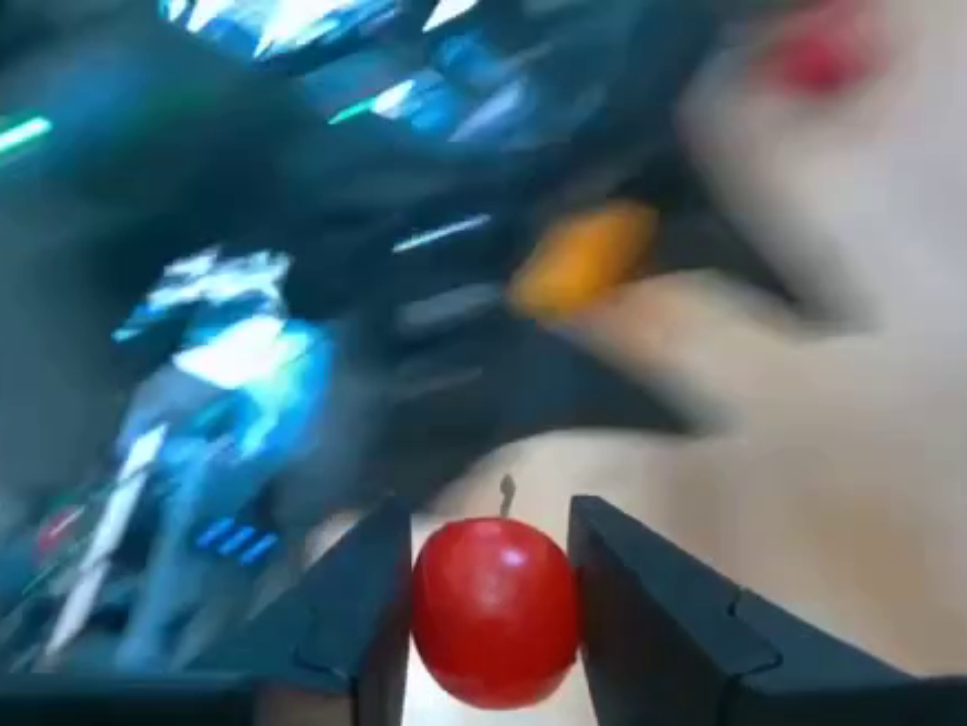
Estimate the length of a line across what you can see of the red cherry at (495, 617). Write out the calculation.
Real size: about 2.3 cm
Edges: (495, 519), (495, 707)
Size in pixels = 707 - 519 = 188 px
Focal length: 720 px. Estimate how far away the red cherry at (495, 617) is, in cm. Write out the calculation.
Distance = focal length * real size / size in pixels = 720 * 2.3 / 188 = 8.8 cm
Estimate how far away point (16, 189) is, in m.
0.115
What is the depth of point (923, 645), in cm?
15.8
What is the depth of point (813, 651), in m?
0.062
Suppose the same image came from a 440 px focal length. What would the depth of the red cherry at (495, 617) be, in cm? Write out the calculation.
Distance = focal length * real size / size in pixels = 440 * 2.3 / 188 = 5.4 cm
